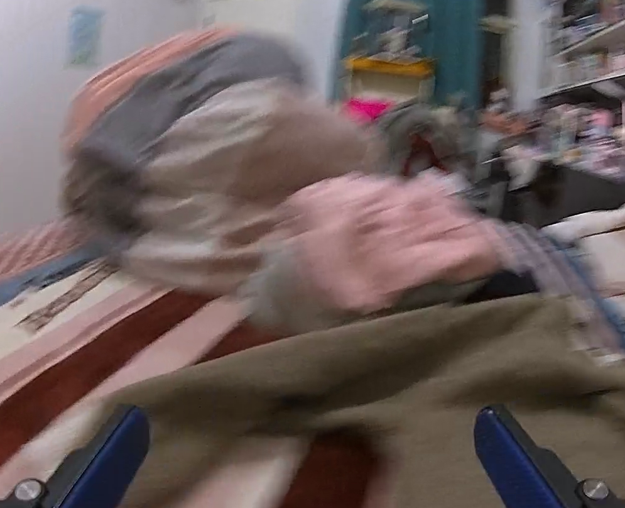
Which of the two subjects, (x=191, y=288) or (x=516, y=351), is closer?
(x=516, y=351)

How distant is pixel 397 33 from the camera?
96.33 inches

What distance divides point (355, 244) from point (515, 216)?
2.311m

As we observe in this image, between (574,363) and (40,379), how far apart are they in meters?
0.552

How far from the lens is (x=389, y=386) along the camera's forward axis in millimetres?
320

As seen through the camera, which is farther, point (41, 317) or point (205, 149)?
point (205, 149)

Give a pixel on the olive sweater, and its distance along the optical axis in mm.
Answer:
(441, 373), 338 mm

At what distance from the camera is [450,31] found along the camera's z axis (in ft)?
7.980

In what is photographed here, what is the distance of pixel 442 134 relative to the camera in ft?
6.245

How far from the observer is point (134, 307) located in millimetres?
473

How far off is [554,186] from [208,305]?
5.051 feet

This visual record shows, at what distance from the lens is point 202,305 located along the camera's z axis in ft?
1.627

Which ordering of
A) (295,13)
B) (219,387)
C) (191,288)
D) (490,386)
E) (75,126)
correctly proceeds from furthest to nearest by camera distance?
(295,13), (75,126), (191,288), (490,386), (219,387)

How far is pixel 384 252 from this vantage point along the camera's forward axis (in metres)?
0.380

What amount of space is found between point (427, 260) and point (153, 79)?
55.0 centimetres

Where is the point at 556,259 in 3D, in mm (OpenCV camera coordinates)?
(685, -2, 925)

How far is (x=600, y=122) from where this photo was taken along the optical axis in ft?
5.404

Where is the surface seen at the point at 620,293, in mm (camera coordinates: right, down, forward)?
(747, 73, 707)
